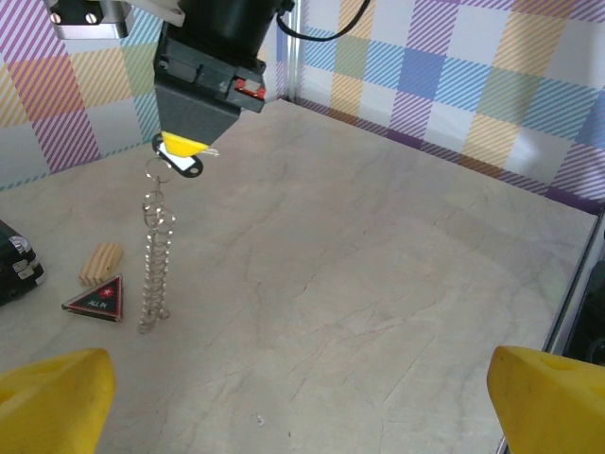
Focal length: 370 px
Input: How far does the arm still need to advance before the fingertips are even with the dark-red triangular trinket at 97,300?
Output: 0.258 metres.
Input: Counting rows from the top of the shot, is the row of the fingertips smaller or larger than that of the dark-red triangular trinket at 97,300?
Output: Larger.
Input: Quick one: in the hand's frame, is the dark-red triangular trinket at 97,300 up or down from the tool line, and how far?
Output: Down: 0.173 metres.
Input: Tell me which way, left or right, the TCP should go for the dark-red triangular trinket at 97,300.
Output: Left.
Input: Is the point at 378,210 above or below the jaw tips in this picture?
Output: Above.
